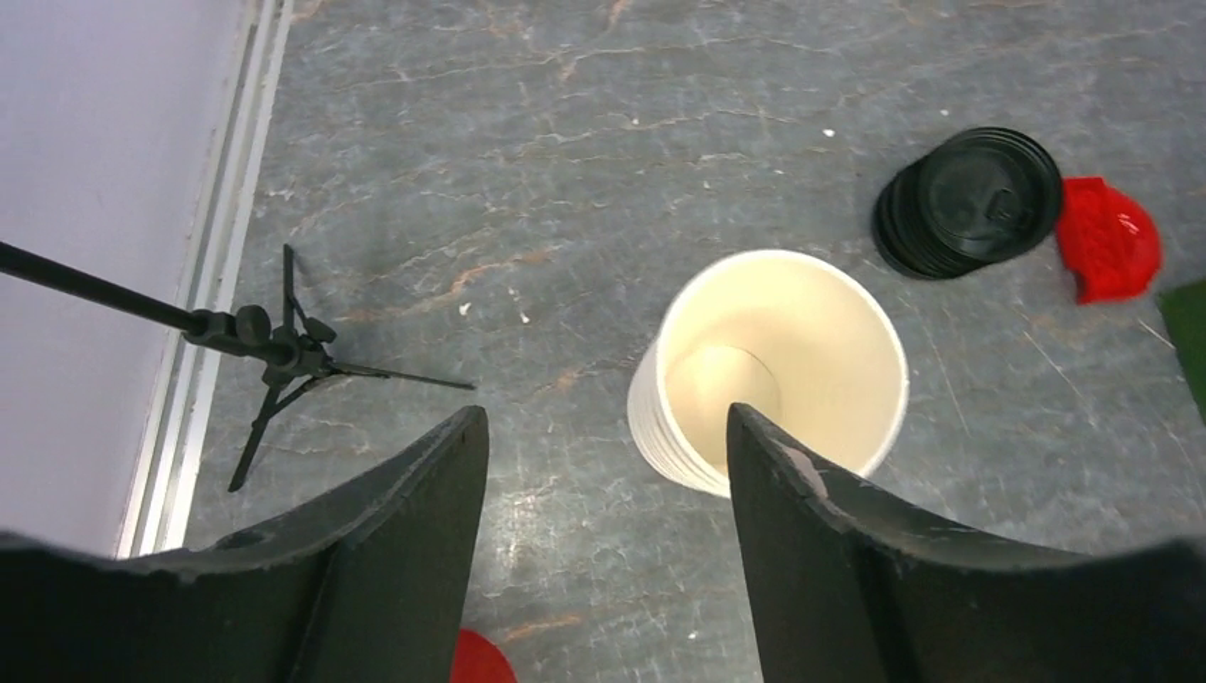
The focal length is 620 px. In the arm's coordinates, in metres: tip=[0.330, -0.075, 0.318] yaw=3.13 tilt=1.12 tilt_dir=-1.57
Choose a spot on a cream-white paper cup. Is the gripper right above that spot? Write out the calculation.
Cream-white paper cup: pixel (777, 340)
Going straight down, the gripper lands at: (612, 470)
Offset right in the picture ≈ 0.078 m
Offset up in the picture ≈ 0.052 m
Picture right, in the arm's axes = (cos(yaw), sin(yaw)) = (cos(3.13), sin(3.13)) = (-1.000, 0.012)
Picture up, in the arm's axes = (-sin(yaw), cos(yaw)) = (-0.012, -1.000)
Move = offset right × picture right + offset up × picture up = 0.078 × (-1.000, 0.012) + 0.052 × (-0.012, -1.000) = (-0.079, -0.051) m
New position = tip + move = (0.330, -0.075) + (-0.079, -0.051) = (0.251, -0.126) m
Length of the move = √((-0.079)² + (-0.051)²) = 0.094 m
Lined up (within 0.02 m)? 0.094 ≥ 0.02, so no
